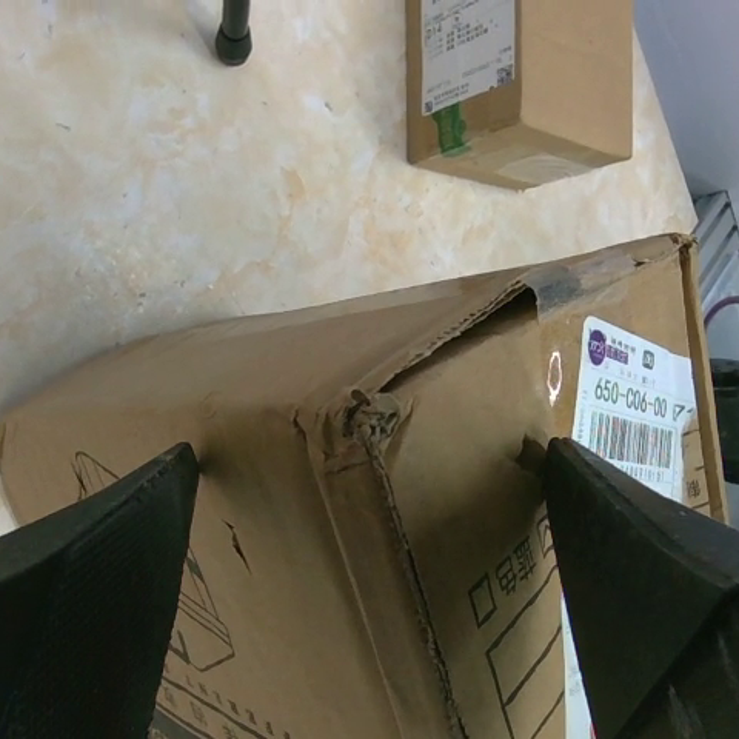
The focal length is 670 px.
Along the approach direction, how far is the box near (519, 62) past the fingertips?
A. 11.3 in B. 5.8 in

A

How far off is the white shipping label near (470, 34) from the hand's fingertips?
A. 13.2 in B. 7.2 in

A

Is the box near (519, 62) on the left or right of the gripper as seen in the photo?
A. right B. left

A

